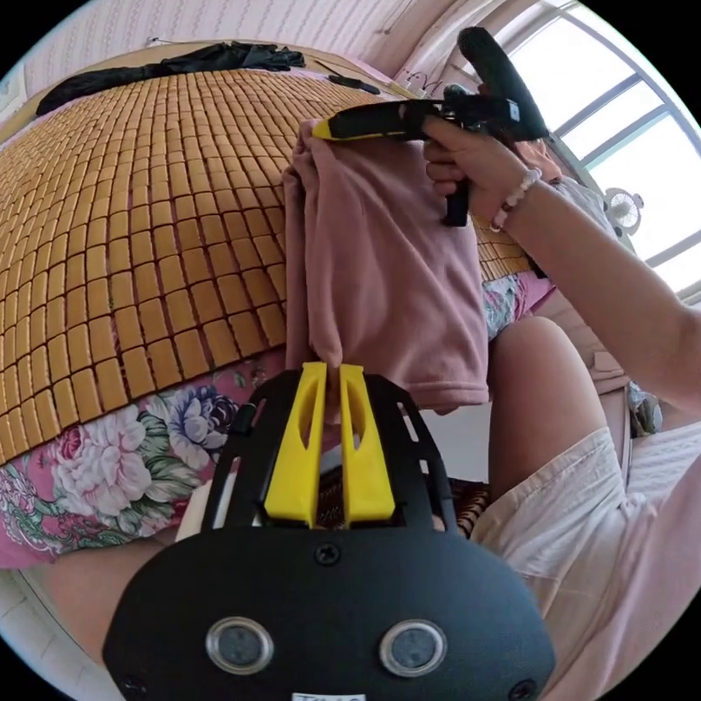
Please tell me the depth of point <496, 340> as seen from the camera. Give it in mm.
370

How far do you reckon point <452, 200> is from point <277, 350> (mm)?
206

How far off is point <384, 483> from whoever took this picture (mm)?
66

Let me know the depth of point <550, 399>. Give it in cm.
27.4

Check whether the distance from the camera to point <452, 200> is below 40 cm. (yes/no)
yes

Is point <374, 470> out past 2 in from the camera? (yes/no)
yes

